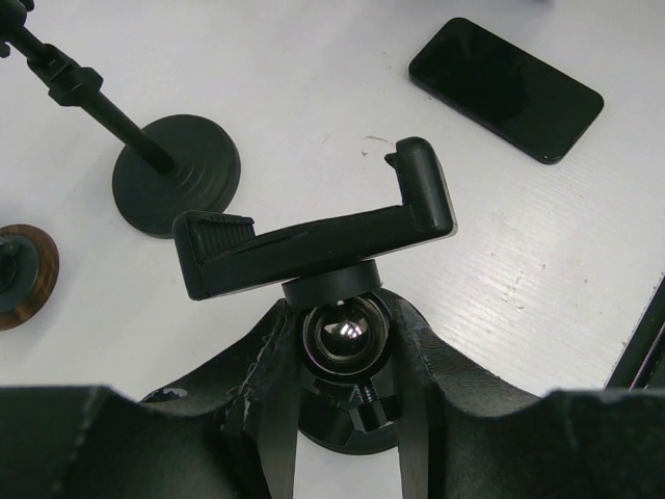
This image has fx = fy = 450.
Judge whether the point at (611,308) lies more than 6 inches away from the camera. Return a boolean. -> true
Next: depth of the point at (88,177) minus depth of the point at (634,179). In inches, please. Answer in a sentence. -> The point at (88,177) sits 4.0 inches further back.
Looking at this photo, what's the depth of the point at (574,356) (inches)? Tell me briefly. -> Roughly 11.5 inches.
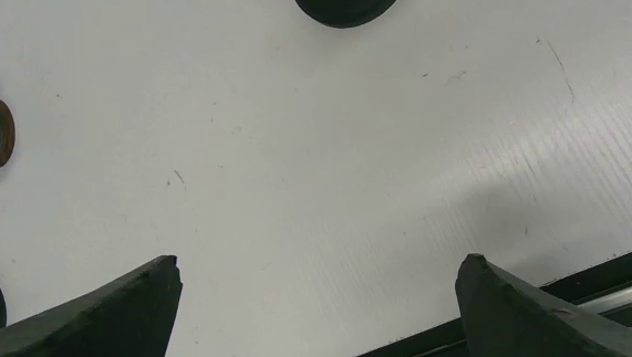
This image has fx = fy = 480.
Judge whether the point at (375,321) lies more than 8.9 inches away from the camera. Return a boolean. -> true
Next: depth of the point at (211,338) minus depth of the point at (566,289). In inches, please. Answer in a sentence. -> The point at (211,338) sits 6.0 inches further back.
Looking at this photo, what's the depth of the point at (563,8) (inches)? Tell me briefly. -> Roughly 13.0 inches.
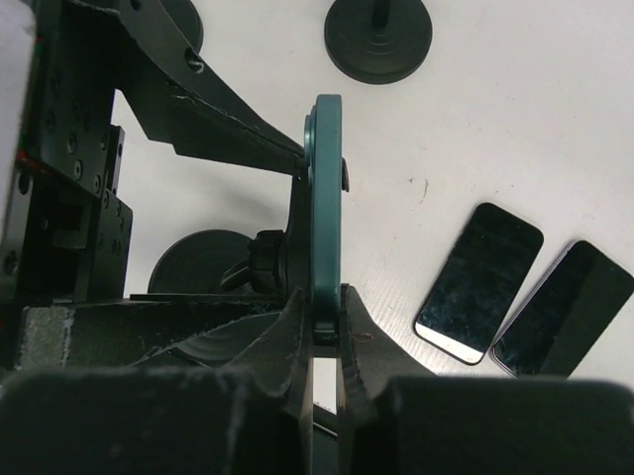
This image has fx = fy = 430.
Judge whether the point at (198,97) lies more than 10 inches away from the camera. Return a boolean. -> false
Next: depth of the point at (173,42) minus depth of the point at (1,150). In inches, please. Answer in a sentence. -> The point at (173,42) sits 1.8 inches further back.
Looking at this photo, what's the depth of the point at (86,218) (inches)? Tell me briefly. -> Roughly 5.4 inches.
